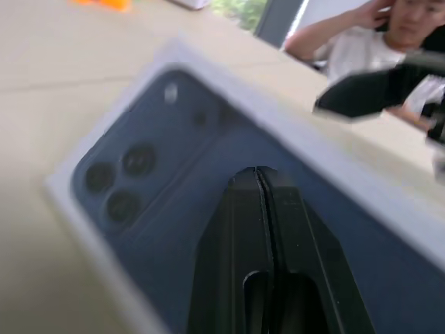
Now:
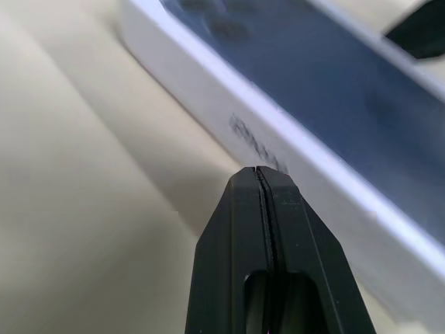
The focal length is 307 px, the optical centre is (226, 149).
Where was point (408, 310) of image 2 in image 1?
out of view
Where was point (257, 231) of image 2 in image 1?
on the gripper
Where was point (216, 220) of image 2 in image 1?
on the gripper
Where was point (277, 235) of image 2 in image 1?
on the gripper
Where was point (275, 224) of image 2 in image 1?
on the gripper
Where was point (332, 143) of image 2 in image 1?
hidden
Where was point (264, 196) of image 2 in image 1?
on the gripper
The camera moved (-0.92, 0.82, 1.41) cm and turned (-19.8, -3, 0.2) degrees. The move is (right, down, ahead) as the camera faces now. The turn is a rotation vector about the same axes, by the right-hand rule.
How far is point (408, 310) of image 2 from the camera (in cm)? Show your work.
In image 1: out of view, so can't triangulate
Depth by eye ≈ 9.8 cm
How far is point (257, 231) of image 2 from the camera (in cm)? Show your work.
In image 1: it moves with the camera, so can't triangulate
Depth by eye ≈ 6.4 cm
